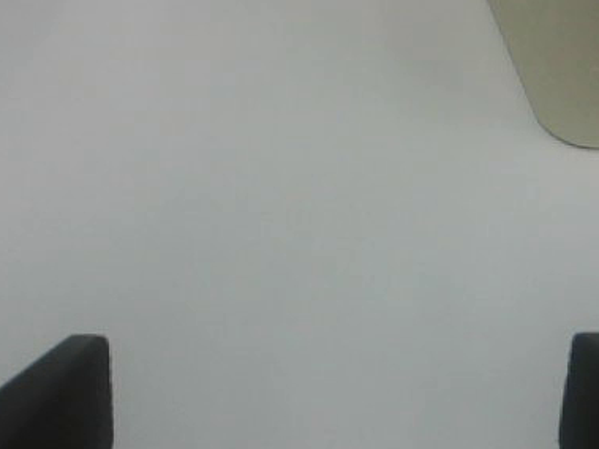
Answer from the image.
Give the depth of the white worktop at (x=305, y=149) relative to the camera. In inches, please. 17.9 inches.
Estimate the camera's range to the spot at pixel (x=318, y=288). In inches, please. 15.6 inches.
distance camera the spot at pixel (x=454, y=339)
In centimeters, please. 37.9 centimeters.
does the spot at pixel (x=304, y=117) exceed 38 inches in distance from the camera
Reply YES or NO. NO.
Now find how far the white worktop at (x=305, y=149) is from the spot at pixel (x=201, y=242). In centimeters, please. 8.6 centimeters.
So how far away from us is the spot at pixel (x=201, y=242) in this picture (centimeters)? 41.5 centimeters.
